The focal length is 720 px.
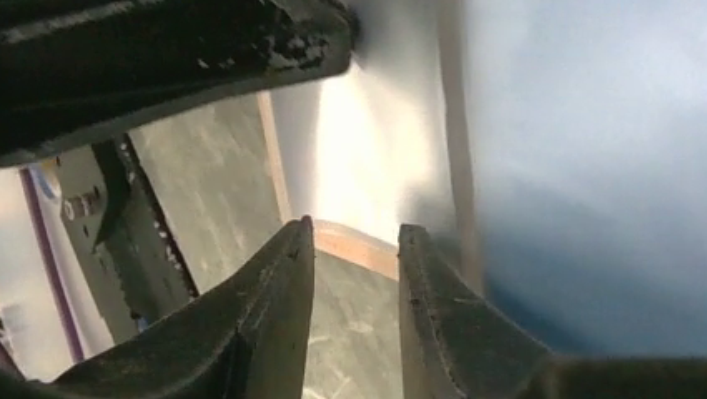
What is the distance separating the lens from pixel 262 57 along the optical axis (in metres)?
0.14

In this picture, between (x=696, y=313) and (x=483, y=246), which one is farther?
(x=483, y=246)

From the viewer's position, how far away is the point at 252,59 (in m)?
0.14

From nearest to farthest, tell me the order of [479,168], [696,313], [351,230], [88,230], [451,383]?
1. [451,383]
2. [696,313]
3. [479,168]
4. [351,230]
5. [88,230]

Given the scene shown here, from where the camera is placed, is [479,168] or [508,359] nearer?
[508,359]

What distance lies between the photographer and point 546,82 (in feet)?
0.40

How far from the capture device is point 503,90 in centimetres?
13.0

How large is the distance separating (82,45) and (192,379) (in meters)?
0.08

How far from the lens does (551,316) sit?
0.14 metres

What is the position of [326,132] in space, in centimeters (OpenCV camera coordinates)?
(-0.7, -1.7, 18.1)

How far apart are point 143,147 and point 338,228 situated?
0.14m

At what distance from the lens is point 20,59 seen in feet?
0.42

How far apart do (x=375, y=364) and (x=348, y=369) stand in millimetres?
14

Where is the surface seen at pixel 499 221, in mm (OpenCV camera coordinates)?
(29, 4, 141)

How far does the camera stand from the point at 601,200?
0.392 ft

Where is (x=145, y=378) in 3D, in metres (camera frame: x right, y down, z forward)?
(-0.020, 0.017, 0.073)

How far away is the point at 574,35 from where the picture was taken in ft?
0.38

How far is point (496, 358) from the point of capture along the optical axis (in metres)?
0.08

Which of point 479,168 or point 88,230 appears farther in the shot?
point 88,230

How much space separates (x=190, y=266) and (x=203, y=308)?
19.1 centimetres

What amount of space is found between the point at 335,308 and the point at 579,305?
8.6 centimetres

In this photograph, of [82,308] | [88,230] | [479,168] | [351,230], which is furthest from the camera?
[82,308]

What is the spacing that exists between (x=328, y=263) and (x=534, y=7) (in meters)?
0.10
